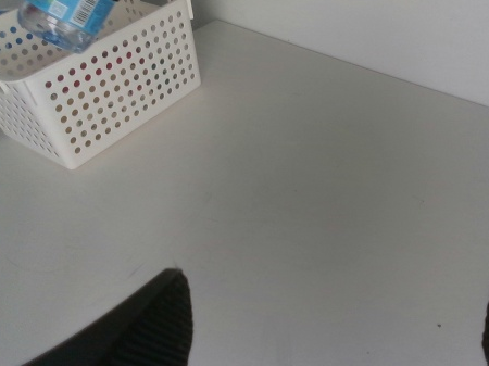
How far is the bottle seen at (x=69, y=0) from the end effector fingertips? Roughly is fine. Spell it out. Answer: forty centimetres
